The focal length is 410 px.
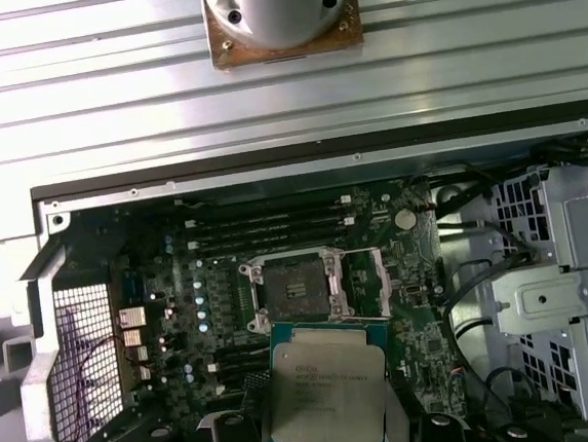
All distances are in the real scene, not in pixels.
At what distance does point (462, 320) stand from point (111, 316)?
1.077 feet

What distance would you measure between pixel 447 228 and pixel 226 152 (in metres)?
0.238

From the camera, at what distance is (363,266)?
0.388 metres

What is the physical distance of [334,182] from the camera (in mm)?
366

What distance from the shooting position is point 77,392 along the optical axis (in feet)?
0.939

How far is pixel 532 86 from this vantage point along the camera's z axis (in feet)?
1.367

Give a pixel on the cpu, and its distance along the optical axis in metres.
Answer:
(326, 389), 0.151 metres

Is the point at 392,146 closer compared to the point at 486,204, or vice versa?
the point at 392,146

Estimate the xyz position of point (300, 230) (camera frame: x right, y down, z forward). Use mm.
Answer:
(6, 9, 392)

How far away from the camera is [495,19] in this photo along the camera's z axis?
1.390 feet

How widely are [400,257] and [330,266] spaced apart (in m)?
0.068

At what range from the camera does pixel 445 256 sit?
39.9 centimetres

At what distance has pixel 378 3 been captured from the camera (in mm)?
430

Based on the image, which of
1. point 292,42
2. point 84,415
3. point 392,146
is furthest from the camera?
point 292,42

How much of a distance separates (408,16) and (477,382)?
0.372 m

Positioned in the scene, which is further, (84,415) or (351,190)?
(351,190)

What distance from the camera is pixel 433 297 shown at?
383mm

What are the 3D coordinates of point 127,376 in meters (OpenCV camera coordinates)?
(-0.150, 0.140, 0.365)

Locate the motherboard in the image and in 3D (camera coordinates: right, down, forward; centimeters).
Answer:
(424,338), at (12.4, 11.2, 38.2)
